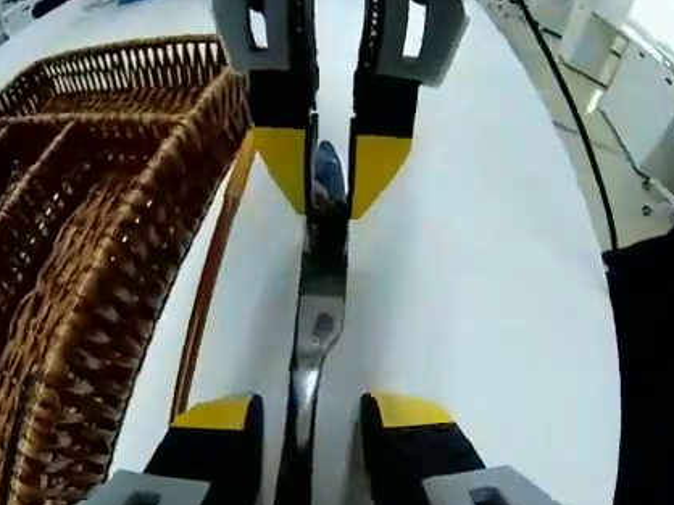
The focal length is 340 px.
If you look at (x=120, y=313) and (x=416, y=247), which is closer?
(x=120, y=313)

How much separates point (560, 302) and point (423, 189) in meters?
0.102

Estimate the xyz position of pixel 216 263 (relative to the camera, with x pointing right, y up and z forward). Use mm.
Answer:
(-55, -5, 151)

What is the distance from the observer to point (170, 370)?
0.403 ft

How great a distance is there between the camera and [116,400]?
0.341ft

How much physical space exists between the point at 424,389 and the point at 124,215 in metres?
0.133

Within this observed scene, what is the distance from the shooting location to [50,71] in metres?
0.197

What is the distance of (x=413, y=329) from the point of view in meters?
0.143

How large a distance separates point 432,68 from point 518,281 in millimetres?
116

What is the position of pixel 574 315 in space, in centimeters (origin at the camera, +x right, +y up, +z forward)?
(13.3, -3.4, 15.3)

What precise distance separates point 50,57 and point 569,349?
1.444 feet

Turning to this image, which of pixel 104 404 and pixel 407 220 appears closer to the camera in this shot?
pixel 104 404

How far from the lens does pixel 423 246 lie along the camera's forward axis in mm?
168

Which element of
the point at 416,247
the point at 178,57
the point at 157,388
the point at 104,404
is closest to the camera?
the point at 104,404

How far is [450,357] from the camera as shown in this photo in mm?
138

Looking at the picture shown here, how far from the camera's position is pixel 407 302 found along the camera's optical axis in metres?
0.150

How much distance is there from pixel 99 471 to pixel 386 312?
14.1 centimetres

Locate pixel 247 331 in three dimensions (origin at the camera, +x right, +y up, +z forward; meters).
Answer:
(-0.037, -0.033, 0.136)

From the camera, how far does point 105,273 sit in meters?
0.094

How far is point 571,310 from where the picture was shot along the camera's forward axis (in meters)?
0.155

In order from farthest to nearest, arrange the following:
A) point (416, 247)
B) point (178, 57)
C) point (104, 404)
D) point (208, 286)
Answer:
point (178, 57)
point (416, 247)
point (208, 286)
point (104, 404)

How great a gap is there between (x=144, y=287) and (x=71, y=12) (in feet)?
2.851

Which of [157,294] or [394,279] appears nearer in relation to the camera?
[157,294]
